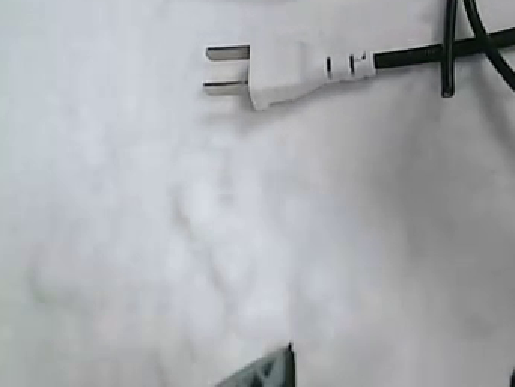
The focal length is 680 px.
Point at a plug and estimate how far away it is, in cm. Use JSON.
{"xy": [282, 70], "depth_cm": 20.6}
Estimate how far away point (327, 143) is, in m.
0.206
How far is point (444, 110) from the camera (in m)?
0.200
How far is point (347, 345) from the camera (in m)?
0.185
